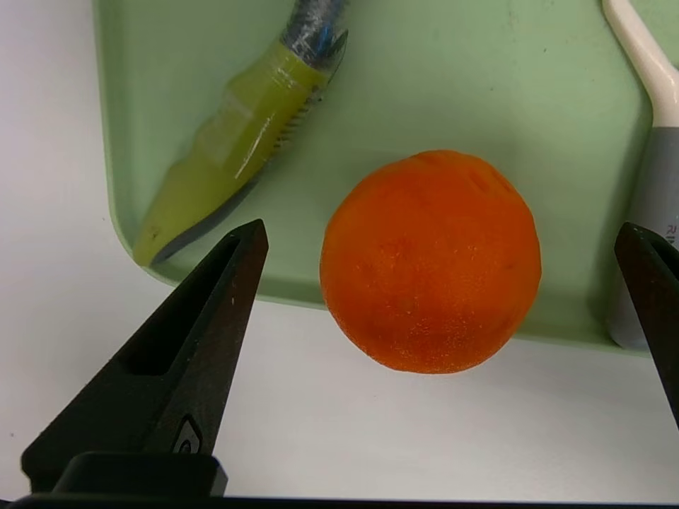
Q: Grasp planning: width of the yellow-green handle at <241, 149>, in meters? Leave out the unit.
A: 0.029
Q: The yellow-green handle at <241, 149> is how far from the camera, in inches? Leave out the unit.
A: 7.0
